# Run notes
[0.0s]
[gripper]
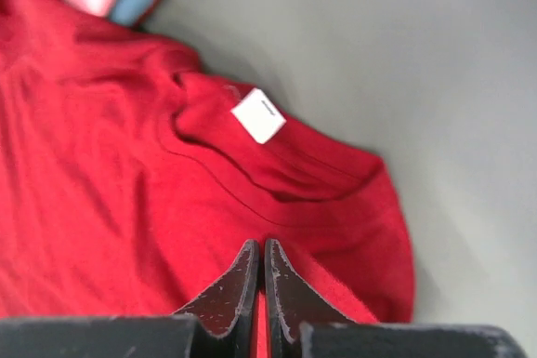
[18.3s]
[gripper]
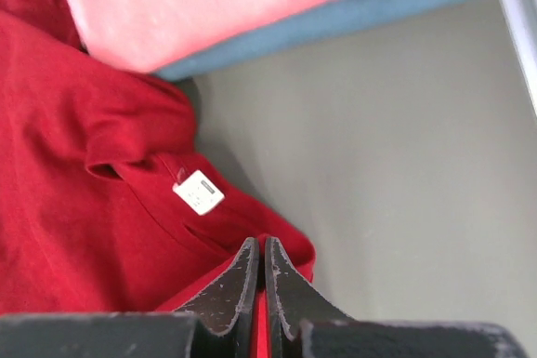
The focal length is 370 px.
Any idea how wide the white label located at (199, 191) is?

It's about 25 millimetres across.

